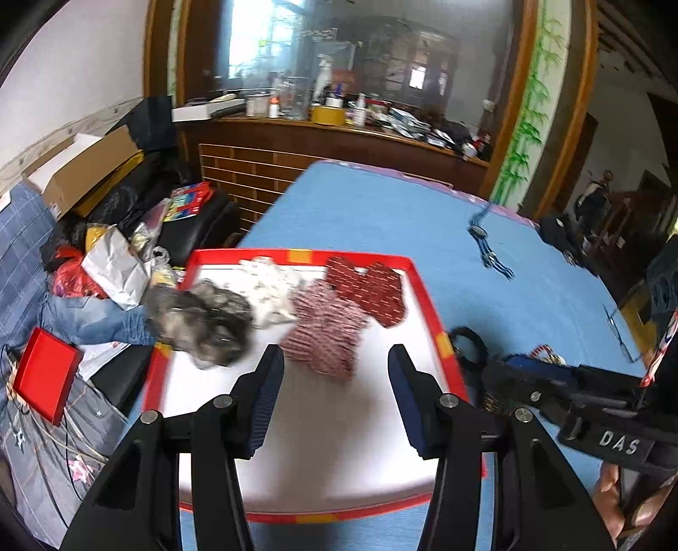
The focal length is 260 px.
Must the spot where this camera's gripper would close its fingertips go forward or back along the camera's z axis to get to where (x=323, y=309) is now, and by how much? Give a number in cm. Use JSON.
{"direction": "forward", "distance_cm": 9.7}

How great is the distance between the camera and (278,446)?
6.69 inches

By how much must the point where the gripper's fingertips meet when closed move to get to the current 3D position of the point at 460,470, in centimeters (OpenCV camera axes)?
(3.1, 1.1, -8.4)

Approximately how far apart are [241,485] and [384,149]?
2.706ft

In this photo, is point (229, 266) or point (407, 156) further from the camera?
point (407, 156)

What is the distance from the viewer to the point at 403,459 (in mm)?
172

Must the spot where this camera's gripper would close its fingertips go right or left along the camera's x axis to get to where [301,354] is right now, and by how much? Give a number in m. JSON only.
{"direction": "left", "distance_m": 0.029}

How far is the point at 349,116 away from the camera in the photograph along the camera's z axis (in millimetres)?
704

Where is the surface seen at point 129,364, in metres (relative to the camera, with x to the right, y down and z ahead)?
(-0.559, 0.216, 0.510)

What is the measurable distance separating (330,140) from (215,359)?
745mm

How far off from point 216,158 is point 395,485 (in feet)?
3.643

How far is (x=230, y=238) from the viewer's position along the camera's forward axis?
963 mm

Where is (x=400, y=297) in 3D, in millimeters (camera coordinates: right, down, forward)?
(67, 14, 268)

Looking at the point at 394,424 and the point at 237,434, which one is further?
the point at 394,424

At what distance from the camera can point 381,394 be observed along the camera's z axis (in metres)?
0.213

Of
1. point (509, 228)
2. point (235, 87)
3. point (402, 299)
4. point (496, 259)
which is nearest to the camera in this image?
point (402, 299)

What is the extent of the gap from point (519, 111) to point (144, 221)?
1.282m

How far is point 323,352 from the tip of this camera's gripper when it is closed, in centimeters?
7.6

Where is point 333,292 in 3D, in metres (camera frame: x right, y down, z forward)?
(-0.003, 0.008, 0.247)

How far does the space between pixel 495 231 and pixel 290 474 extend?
0.588 metres

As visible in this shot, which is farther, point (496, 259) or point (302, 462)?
point (496, 259)

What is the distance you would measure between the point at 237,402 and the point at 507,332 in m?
0.343

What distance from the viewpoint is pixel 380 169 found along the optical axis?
2.075 feet

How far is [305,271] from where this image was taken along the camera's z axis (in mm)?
307

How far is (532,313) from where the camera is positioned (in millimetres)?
328

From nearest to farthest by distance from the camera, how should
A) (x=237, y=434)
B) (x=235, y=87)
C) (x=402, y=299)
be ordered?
(x=237, y=434)
(x=402, y=299)
(x=235, y=87)

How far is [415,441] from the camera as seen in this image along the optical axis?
0.231 feet
